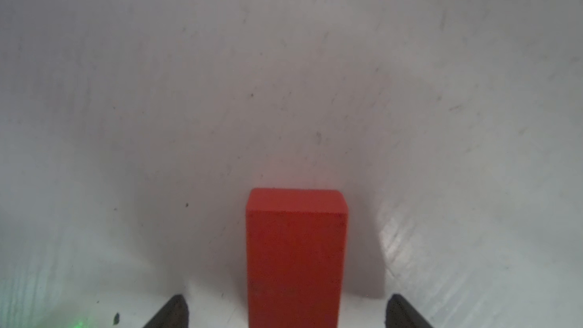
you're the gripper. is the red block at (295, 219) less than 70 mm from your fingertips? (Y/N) Y
